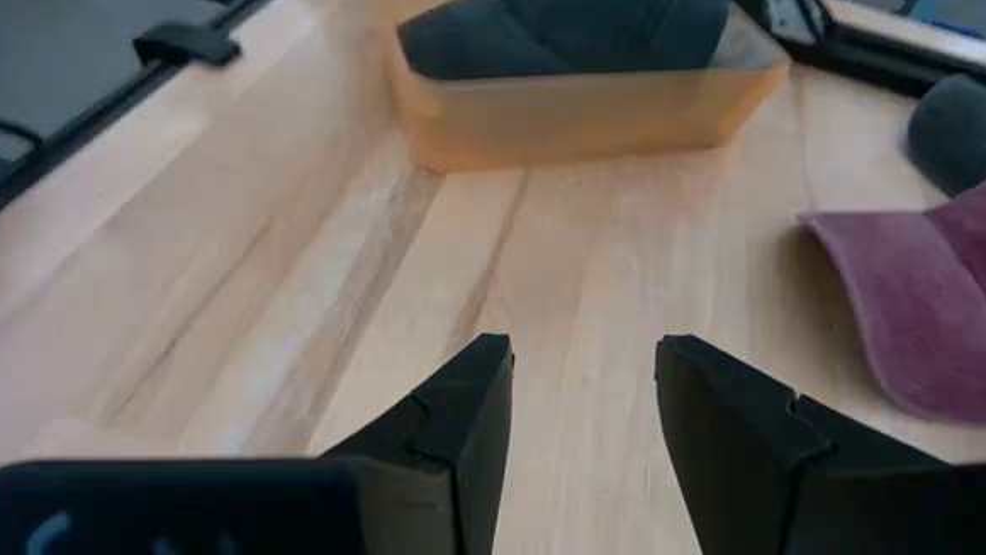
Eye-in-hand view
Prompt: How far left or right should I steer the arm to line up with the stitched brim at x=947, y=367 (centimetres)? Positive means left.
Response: -19.4

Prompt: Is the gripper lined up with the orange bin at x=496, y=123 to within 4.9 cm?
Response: Yes

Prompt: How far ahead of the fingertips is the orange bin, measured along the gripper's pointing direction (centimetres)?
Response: 22.1

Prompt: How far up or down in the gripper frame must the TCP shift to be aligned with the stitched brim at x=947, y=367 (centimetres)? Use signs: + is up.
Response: -9.1

